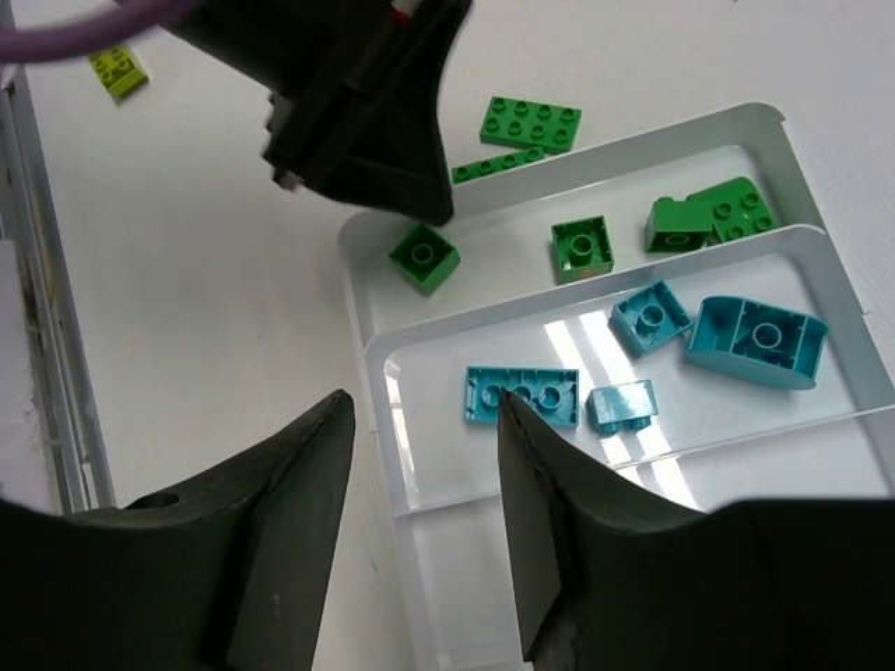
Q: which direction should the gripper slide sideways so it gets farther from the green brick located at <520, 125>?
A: Left.
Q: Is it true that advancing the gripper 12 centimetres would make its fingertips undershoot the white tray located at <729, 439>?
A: No.
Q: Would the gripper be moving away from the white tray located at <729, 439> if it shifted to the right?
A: No.
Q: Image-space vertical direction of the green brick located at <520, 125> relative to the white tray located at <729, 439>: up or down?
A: Up.
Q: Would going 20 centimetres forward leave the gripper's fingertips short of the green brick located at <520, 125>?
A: Yes.
